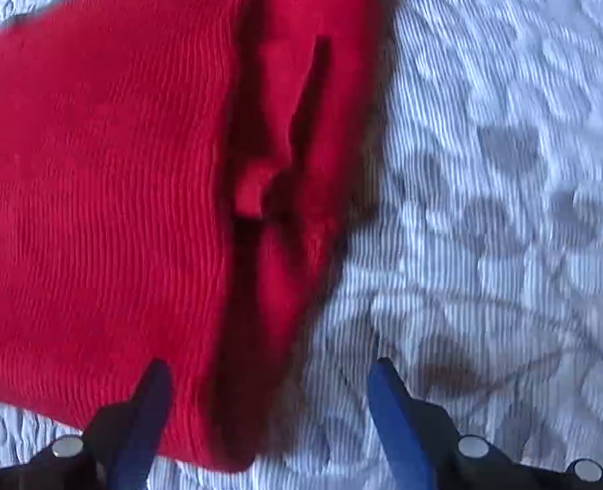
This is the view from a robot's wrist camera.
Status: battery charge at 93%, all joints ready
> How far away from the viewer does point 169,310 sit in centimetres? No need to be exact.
15
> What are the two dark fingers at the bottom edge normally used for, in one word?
Grasping
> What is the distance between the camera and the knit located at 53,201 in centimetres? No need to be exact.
16
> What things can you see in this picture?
Red ribbed fabric, patterned quilted cover, gripper fingers
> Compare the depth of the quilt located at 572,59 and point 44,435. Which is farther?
point 44,435
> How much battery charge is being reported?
93%
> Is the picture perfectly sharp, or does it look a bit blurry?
A bit blurry
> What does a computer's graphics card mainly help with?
Rendering images and video
